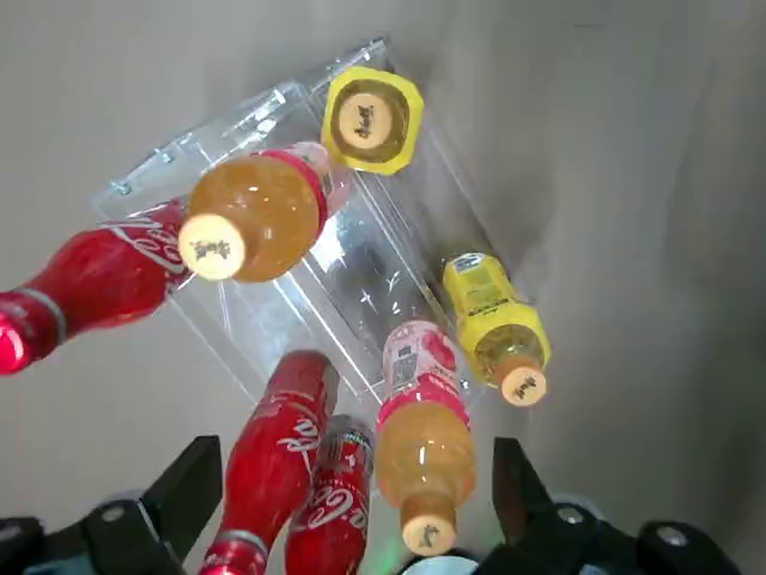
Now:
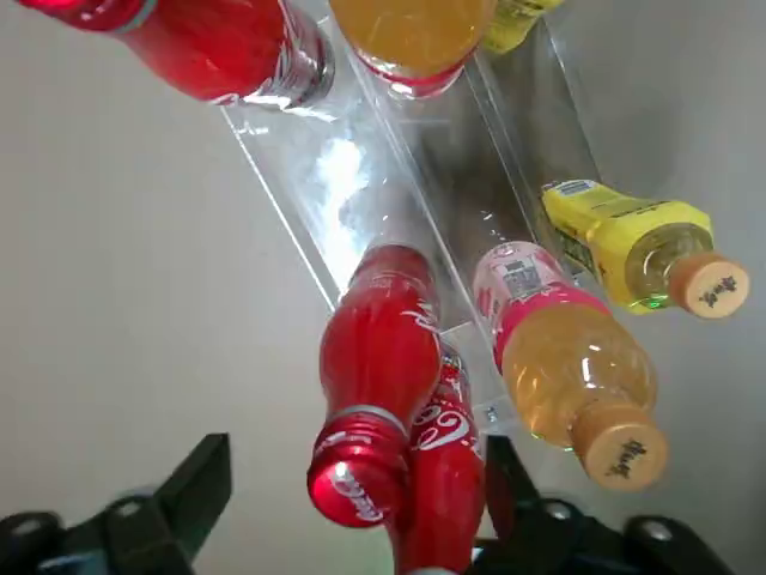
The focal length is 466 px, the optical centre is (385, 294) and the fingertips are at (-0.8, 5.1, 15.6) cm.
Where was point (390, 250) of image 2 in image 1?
[293, 363]
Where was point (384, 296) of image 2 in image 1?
[269, 425]
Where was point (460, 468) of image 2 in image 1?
[336, 540]
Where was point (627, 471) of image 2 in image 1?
[431, 543]
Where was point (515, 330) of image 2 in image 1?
[385, 421]
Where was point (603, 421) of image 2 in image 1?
[414, 510]
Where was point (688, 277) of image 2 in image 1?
[503, 378]
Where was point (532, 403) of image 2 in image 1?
[388, 484]
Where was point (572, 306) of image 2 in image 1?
[423, 405]
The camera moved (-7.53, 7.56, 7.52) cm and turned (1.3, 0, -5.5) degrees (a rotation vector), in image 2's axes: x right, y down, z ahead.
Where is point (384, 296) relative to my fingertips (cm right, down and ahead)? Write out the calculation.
Same point in image 1: (269, 425)
Lens distortion: small
With the camera's turn undone = (269, 425) rotated by (-1.3, 0, 5.5) degrees = (256, 425)
Parallax in y = 425 - 296 = 129 px
Pixels from centre = 425 - 294 = 131 px
Depth = (focal length * move down - pixels from centre * move ahead) / parallax = (466 * 7.56 - 131 * 7.52) / 129 = (3522.96 - 985.12) / 129 = 2537.84 / 129 = 19.7 cm
Right of the camera = (x - centre x) * depth / focal length = (384 - 385) * 19.7 / 466 = 0.0 cm
Down from the camera = (y - centre y) * depth / focal length = (296 - 294) * 19.7 / 466 = 0.1 cm
From the fingertips = (right, down, depth) - fingertips = (0.0, 0.1, 19.7) - (-0.8, 5.1, 15.6) = (0.8, -5.0, 4.1) cm
Between the fingers? no
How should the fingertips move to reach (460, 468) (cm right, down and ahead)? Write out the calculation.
Same point in image 1: (336, 540)
Lens distortion: small
With the camera's turn undone = (336, 540) rotated by (-1.3, 0, 5.5) degrees = (311, 548)
Parallax in x = 311 - 460 = -149 px
Pixels from centre = 311 - 385 = -74 px
Depth = (focal length * move right - pixels from centre * move ahead) / parallax = (466 * (-7.53) - (-74) * 7.52) / (-149) = (-3508.98 - (-556.48)) / (-149) = -2952.5 / (-149) = 19.8 cm
Right of the camera = (x - centre x) * depth / focal length = (460 - 385) * 19.8 / 466 = 3.2 cm
Down from the camera = (y - centre y) * depth / focal length = (468 - 294) * 19.8 / 466 = 7.4 cm
From the fingertips = (right, down, depth) - fingertips = (3.2, 7.4, 19.8) - (-0.8, 5.1, 15.6) = (4.0, 2.3, 4.2) cm
Between the fingers? no
